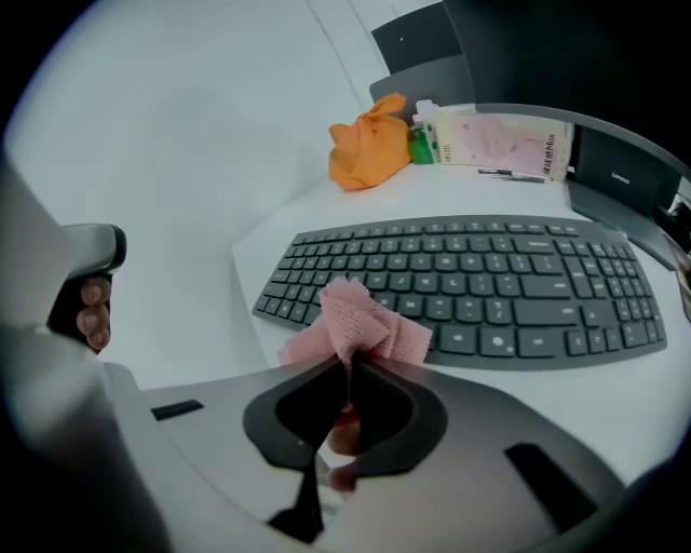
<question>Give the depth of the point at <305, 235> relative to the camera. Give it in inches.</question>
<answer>8.9</answer>
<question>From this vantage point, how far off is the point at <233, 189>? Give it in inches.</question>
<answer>17.3</answer>
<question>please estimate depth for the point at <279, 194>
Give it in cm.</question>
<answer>53.9</answer>
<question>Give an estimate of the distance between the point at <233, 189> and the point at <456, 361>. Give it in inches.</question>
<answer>25.8</answer>
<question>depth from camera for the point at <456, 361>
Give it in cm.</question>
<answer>7.8</answer>
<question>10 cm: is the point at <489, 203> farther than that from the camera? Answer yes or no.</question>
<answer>yes</answer>
